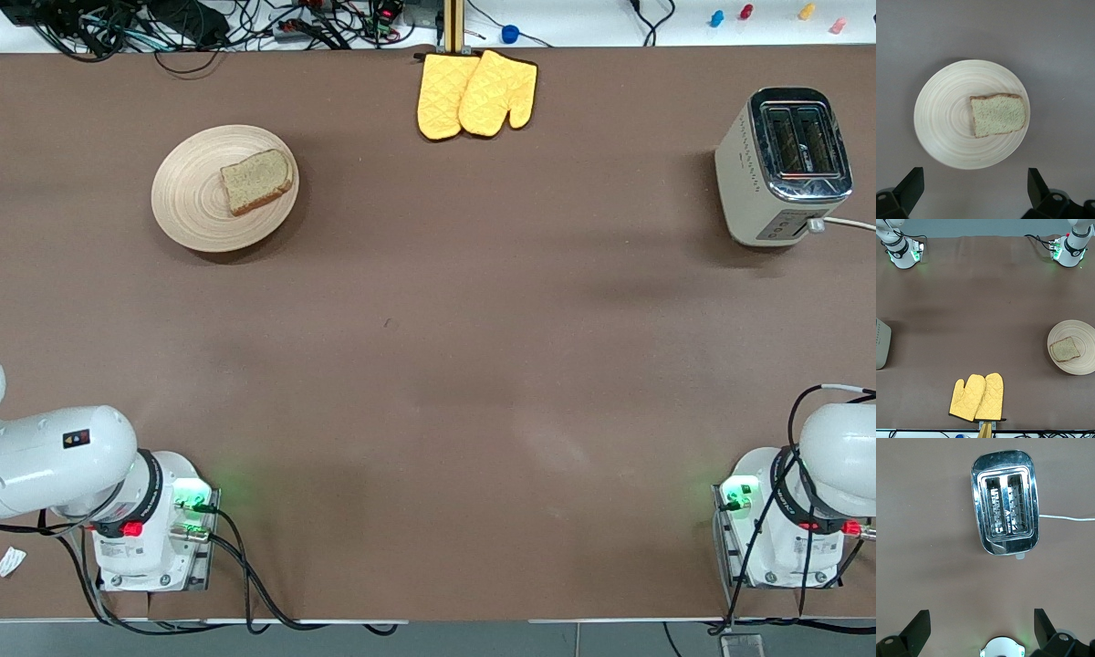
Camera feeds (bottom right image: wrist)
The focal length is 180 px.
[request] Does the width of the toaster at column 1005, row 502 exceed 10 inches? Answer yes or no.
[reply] No.
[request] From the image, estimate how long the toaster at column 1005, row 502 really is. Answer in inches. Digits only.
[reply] 9.7
